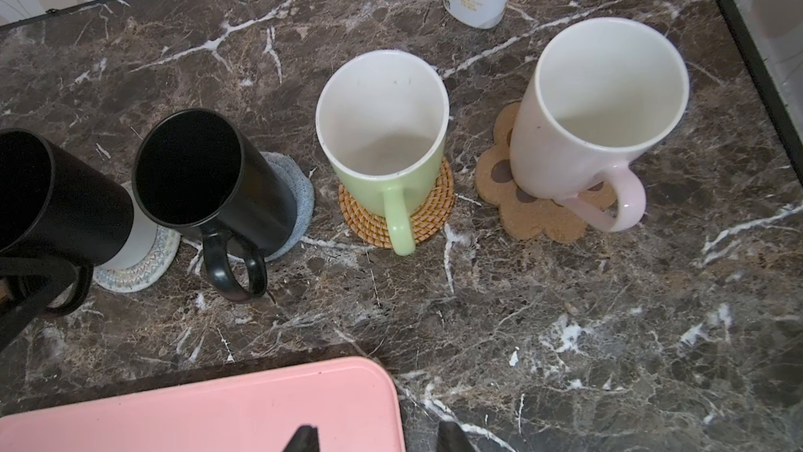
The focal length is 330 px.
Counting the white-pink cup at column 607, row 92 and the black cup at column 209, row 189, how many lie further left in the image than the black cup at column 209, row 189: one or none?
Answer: none
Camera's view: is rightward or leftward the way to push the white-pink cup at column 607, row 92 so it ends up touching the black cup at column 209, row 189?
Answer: leftward
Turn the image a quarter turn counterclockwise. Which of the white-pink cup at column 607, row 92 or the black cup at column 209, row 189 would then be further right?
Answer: the black cup
